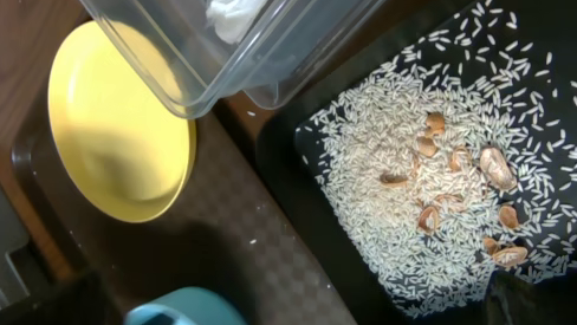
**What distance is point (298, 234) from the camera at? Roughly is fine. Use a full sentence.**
Point (298, 234) lies at roughly 0.28 meters from the camera.

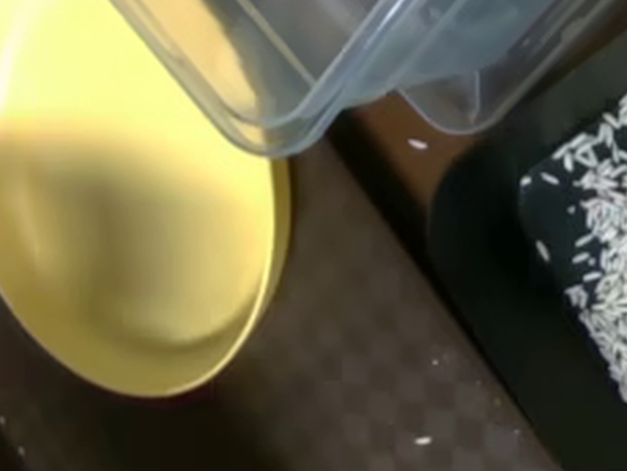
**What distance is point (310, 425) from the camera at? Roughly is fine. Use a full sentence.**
Point (310, 425) lies at roughly 0.36 meters from the camera.

